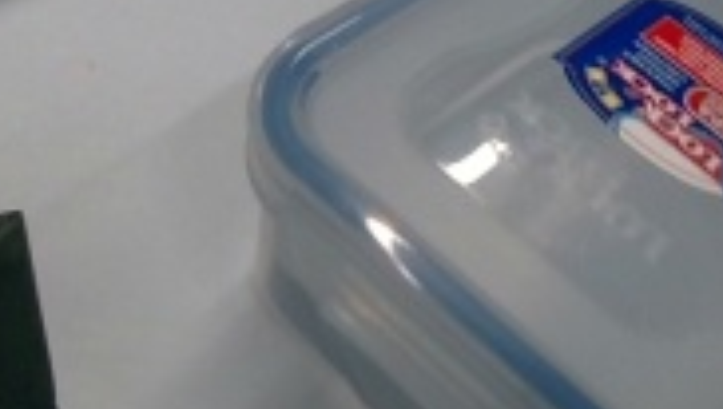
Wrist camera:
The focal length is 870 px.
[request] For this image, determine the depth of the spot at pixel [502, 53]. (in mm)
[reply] 140 mm from the camera.
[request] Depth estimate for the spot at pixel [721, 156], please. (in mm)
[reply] 135 mm from the camera.
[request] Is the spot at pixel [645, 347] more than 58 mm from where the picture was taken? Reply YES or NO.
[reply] YES
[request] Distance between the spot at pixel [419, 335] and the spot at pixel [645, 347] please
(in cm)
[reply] Straight line: 3.0 cm.
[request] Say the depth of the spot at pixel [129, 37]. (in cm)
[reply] 19.7 cm or so.
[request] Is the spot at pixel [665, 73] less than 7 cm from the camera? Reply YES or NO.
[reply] NO
